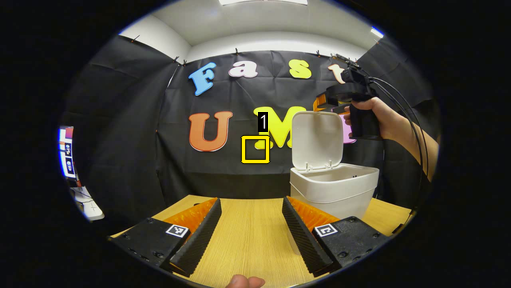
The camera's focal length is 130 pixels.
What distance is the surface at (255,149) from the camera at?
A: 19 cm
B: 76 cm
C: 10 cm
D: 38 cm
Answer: B
